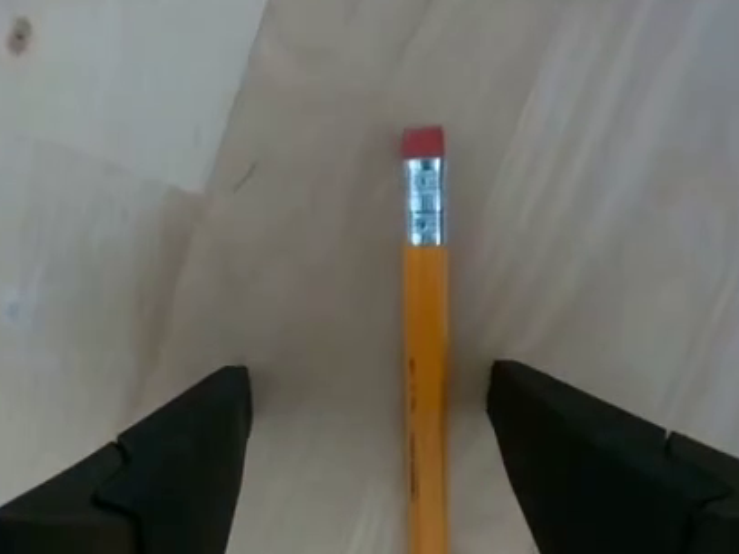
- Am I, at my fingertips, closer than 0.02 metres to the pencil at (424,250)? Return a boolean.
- False
